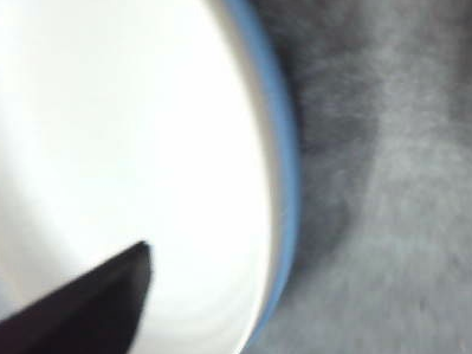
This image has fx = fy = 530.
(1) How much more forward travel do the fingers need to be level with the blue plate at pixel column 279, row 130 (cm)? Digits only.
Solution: 3.7
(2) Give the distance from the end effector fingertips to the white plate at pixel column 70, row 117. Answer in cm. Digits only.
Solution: 16.4
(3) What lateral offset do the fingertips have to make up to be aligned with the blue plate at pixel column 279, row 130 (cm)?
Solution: left: 1.1
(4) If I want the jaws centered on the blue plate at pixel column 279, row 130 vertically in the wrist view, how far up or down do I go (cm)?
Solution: up: 1.7
